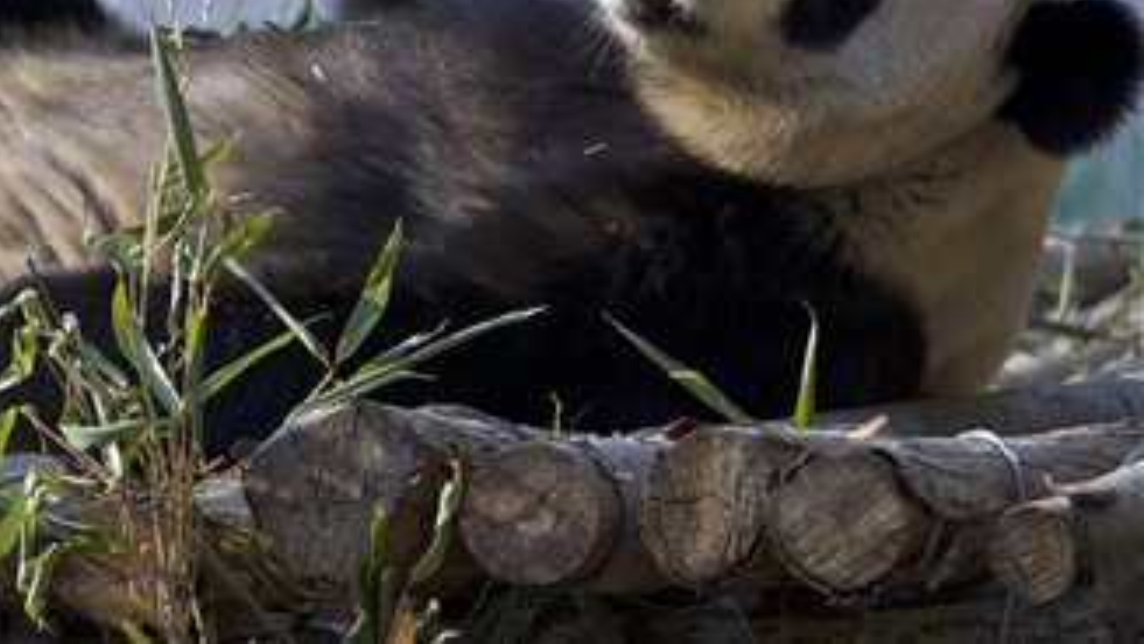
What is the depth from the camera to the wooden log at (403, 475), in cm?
575.0
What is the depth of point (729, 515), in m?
5.69
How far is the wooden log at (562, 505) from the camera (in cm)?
575.8
